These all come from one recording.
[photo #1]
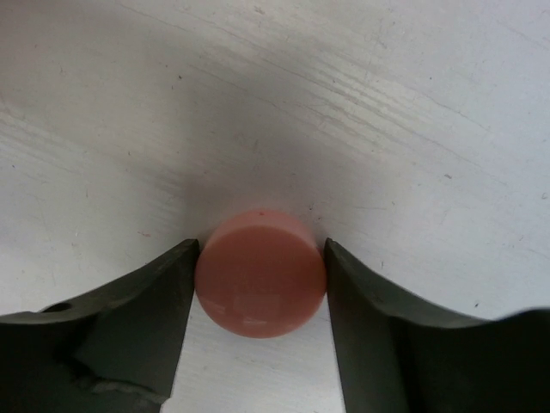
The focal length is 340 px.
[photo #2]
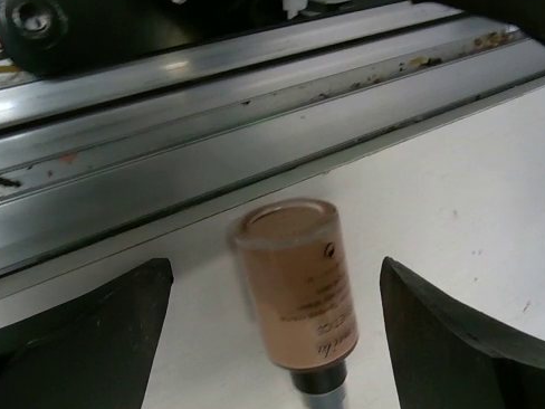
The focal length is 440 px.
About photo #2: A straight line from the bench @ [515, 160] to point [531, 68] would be 5 cm long.
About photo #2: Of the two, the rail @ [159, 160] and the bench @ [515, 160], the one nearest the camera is the rail.
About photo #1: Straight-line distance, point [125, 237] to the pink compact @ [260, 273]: 6 cm.
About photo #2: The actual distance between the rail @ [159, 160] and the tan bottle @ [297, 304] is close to 7 cm.
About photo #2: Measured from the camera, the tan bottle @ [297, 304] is 14 cm away.
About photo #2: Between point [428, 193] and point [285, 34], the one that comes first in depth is point [285, 34].
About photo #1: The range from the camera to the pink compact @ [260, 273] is 13 cm.
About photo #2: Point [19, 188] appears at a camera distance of 13 cm.
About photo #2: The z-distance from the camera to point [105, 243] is 14 cm.
